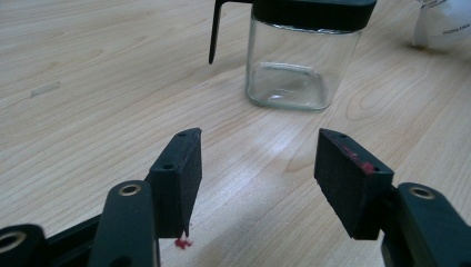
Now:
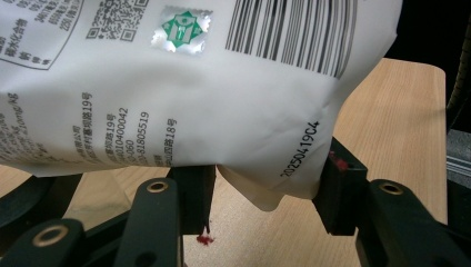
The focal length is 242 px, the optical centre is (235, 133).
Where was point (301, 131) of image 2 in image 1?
out of view
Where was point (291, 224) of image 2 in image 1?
[453, 108]
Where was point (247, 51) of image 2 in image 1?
out of view
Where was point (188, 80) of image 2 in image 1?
out of view
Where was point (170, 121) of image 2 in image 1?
out of view
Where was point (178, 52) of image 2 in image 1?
out of view
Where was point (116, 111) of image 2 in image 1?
out of view
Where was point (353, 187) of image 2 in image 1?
on the gripper
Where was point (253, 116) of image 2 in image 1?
out of view
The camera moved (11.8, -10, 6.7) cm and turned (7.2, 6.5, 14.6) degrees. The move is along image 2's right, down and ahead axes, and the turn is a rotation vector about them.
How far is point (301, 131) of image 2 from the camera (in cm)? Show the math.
Match in image 1: out of view, so can't triangulate
Depth ≈ 6.1 cm
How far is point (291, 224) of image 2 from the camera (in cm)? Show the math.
Match in image 1: (453, 108)
Lens distortion: small
With the camera's turn undone = (453, 108) rotated by (-7.2, -6.5, -14.6) degrees = (397, 94)
Shift in y = 94 − 224 = -130 px
Pixels from centre = 94 − 133 = -39 px
Depth = (focal length × move down − pixels from centre × move ahead) ÷ shift = (242 × (-10) − (-39) × 6.7) ÷ (-130) = (-2420 − (-261.3)) ÷ (-130) = -2158.7 ÷ (-130) = 16.6 cm
